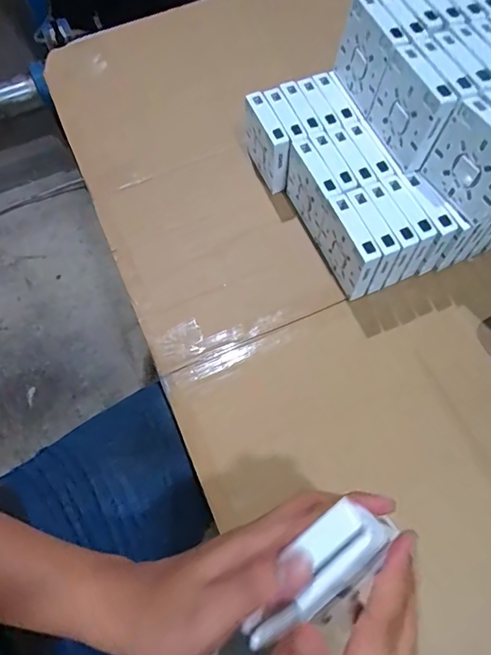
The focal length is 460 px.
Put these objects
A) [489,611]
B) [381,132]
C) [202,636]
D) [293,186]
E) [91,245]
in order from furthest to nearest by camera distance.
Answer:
[91,245] → [293,186] → [381,132] → [489,611] → [202,636]

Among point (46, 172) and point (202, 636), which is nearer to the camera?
point (202, 636)

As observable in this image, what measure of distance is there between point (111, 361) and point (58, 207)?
1.967ft

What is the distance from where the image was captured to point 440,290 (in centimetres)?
53.1

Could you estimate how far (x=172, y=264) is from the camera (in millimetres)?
575

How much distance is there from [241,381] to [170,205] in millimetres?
261

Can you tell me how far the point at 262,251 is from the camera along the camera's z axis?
57.6 centimetres

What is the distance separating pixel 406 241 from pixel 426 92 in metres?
0.136

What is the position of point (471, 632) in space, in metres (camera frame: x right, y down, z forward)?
(0.202, 0.273, 0.412)

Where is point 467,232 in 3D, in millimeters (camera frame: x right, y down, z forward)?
(230, -99, 476)

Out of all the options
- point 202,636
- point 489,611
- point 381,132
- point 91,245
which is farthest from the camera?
point 91,245

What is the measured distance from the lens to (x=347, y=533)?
240 millimetres

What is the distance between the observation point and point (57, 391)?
4.181 ft

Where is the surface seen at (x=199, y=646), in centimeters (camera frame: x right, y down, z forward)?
(-2.4, 16.4, 23.7)

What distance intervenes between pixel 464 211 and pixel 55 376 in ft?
3.735

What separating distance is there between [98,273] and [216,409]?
1054mm

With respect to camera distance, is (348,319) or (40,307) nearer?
(348,319)

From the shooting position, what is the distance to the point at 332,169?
1.637ft

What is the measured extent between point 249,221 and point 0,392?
1002 mm

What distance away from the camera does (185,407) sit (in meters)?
0.492

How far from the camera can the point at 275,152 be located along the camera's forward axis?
0.535 metres

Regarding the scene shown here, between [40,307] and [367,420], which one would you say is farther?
[40,307]

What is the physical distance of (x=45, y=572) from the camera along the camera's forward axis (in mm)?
289
